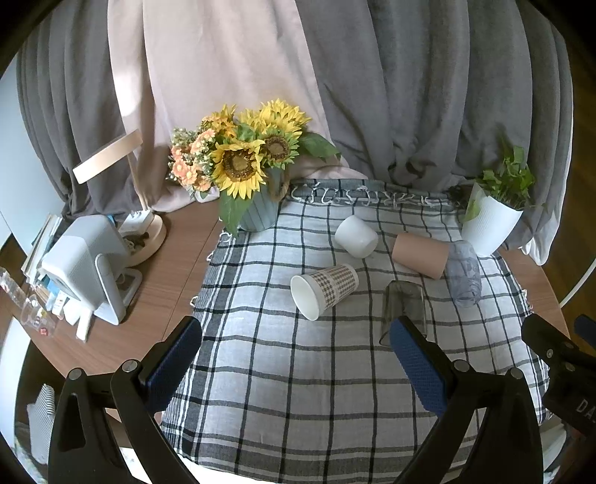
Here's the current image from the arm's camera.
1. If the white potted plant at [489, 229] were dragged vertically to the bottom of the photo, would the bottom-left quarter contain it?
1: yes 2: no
2
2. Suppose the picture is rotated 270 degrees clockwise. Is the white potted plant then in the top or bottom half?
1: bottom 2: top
2
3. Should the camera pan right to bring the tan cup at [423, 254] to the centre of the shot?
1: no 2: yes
2
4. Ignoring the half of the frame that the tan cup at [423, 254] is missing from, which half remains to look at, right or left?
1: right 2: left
1
